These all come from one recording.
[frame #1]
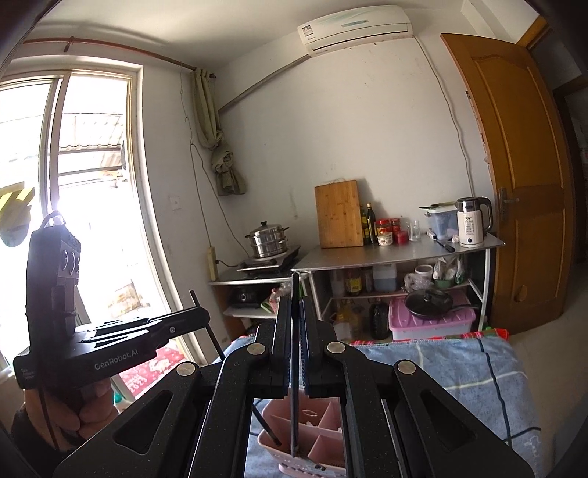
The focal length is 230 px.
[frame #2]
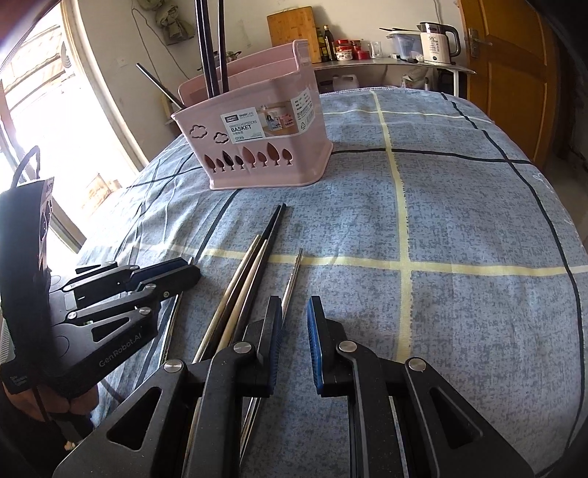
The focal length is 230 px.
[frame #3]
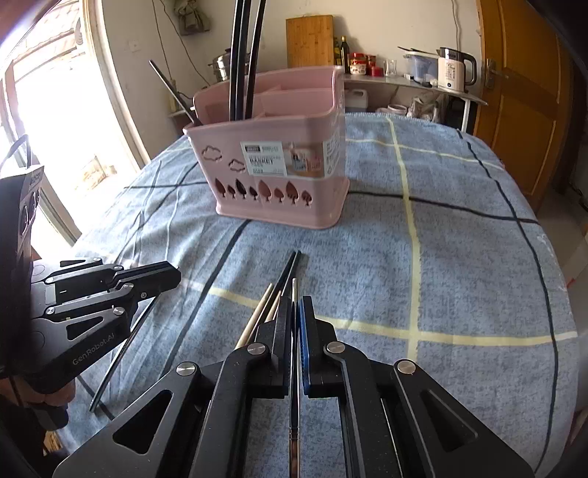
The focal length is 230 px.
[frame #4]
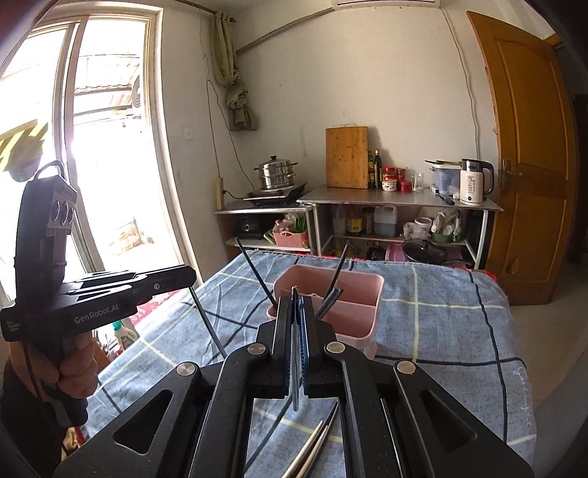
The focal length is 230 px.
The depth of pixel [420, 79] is 101.6 cm.
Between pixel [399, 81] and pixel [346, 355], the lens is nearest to pixel [346, 355].
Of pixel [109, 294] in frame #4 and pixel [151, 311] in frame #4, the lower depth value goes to pixel [109, 294] in frame #4.
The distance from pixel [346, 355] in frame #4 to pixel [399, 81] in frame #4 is 169.7 cm.
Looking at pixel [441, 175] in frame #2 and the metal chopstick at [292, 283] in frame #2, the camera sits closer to the metal chopstick at [292, 283] in frame #2.
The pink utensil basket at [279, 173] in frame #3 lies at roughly 18.6 cm from the camera.
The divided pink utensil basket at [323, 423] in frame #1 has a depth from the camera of 22.4 cm.
